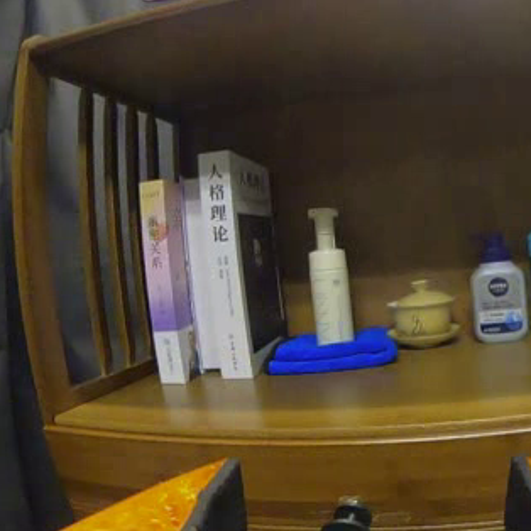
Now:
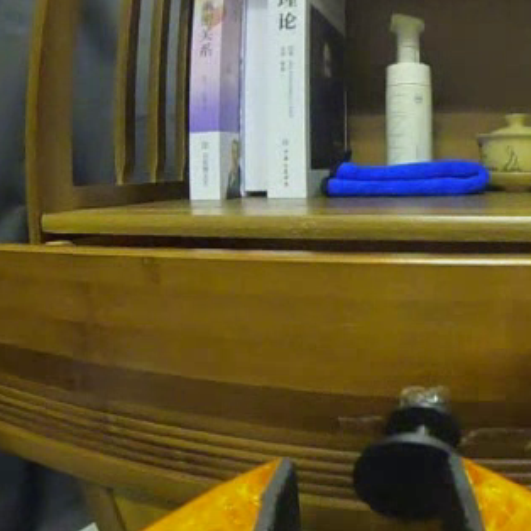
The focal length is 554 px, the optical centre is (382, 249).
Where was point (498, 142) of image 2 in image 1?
[405, 312]
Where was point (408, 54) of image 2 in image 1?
[325, 241]
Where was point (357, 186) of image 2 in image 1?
[292, 366]
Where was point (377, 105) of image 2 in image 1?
[305, 285]
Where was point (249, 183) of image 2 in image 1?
[206, 363]
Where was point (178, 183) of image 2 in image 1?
[150, 366]
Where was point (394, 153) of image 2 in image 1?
[321, 329]
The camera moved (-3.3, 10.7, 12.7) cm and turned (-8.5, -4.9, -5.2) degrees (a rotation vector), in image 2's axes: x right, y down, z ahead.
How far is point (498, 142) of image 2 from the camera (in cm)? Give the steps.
Match in image 1: (405, 312)
Lens distortion: too large to triangulate
Estimated depth ≈ 51.7 cm
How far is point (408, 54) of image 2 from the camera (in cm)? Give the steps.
Match in image 1: (325, 241)
Lens distortion: too large to triangulate
Estimated depth ≈ 52.0 cm
